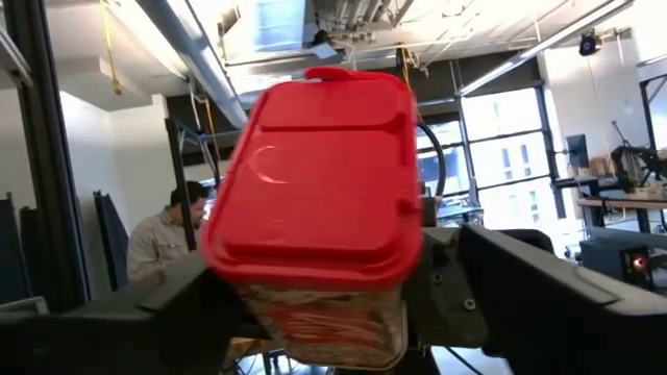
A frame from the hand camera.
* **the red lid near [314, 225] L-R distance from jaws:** Left 14 mm
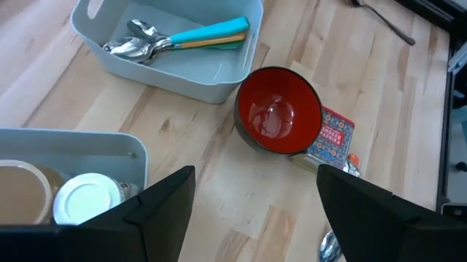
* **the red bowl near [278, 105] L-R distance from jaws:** Right 47 mm
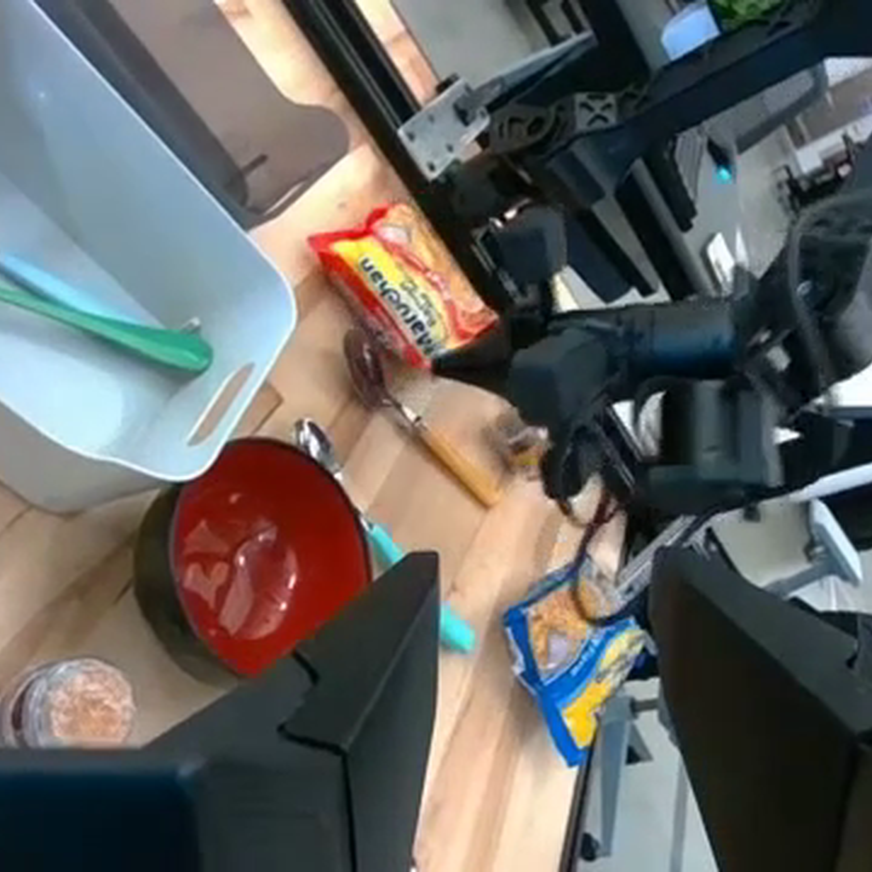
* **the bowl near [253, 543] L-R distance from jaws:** Left 119 mm
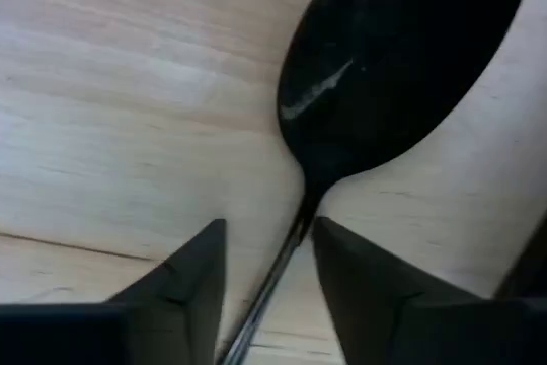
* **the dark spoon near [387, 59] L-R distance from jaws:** Right 24 mm
